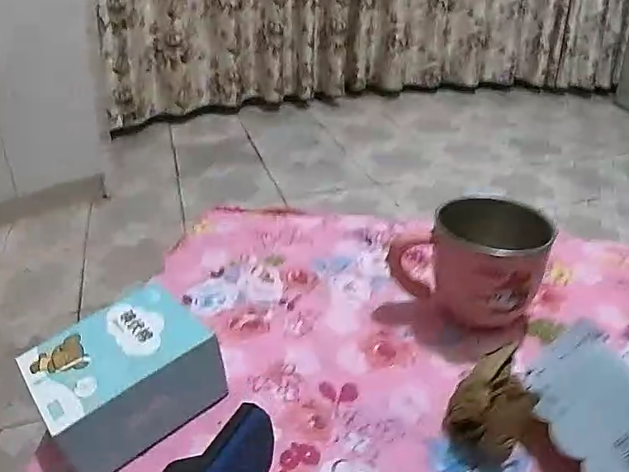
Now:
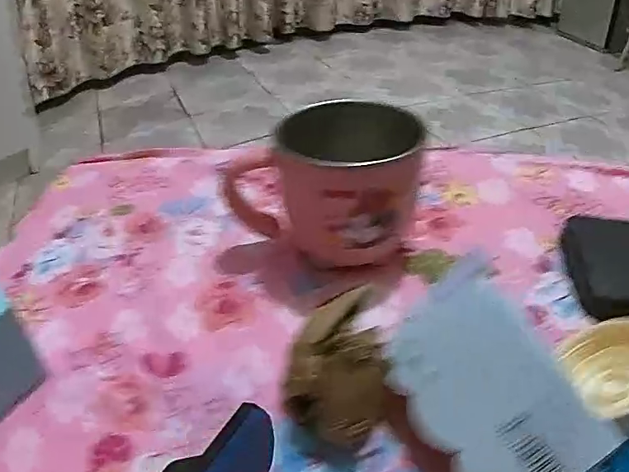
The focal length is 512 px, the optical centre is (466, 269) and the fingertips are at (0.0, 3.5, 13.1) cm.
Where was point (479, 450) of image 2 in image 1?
[597, 458]
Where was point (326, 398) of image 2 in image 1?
[489, 422]
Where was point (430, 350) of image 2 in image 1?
[562, 391]
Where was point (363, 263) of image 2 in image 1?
[498, 325]
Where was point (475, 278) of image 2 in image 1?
[594, 341]
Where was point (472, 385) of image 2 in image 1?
[593, 416]
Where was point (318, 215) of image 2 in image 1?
[469, 287]
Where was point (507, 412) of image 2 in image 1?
[618, 433]
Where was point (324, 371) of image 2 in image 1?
[492, 402]
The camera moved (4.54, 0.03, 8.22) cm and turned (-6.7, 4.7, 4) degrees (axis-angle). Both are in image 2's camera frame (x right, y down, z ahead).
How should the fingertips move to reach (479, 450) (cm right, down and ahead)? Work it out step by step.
Same point in image 1: (597, 458)
Lens distortion: too large to triangulate
Depth by eye ≈ 15.9 cm
Right of the camera ≈ 0.4 cm
Down from the camera ≈ 5.9 cm
From the fingertips = (right, down, depth) - fingertips = (0.4, 5.9, 15.9) - (0.0, 3.5, 13.1) = (0.4, 2.4, 2.8) cm
Would the fingertips close on that exact spot? no
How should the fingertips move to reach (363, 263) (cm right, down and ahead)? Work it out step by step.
Same point in image 1: (498, 325)
Lens distortion: small
With the camera's turn undone = (498, 325) rotated by (6.7, -4.7, -4) degrees = (458, 264)
Disparity in x = 458 - 363 = 95 px
Pixels from centre = 458 - 466 = -8 px
Depth = (focal length * move right - pixels from centre * move ahead) / disparity = (512 * 4.54 - (-8) * 8.22) / 95 = (2324.48 - (-65.76)) / 95 = 2390.24 / 95 = 25.2 cm
Right of the camera = (x - centre x) * depth / focal length = (363 - 466) * 25.2 / 512 = -5.1 cm
Down from the camera = (y - centre y) * depth / focal length = (263 - 269) * 25.2 / 512 = -0.3 cm
From the fingertips = (right, down, depth) - fingertips = (-5.1, -0.3, 25.2) - (0.0, 3.5, 13.1) = (-5.1, -3.8, 12.1) cm
Would the fingertips close on that exact spot? no
